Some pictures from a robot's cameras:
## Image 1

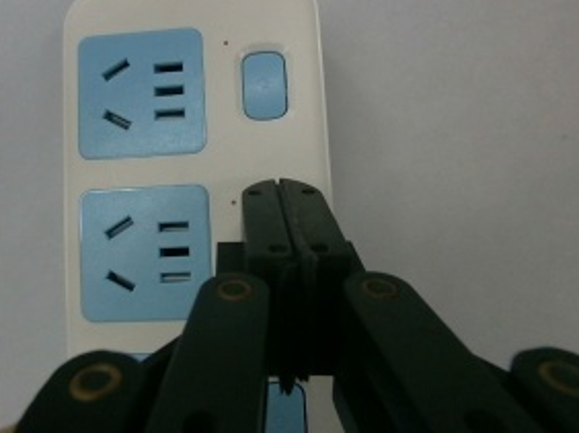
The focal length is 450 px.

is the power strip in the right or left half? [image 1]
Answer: left
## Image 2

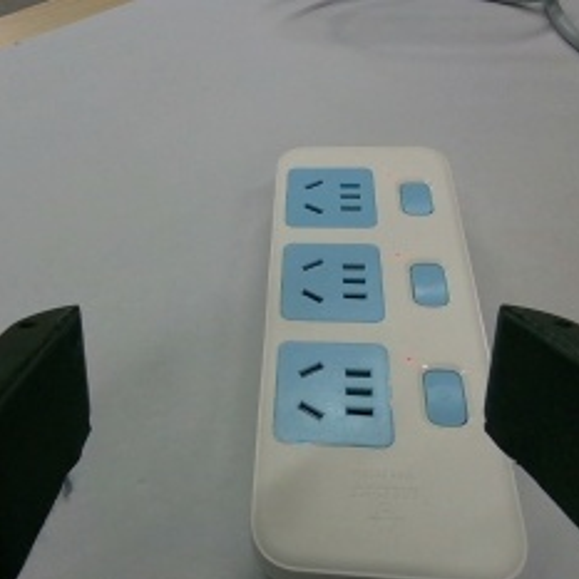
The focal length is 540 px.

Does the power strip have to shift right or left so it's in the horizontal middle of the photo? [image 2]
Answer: left
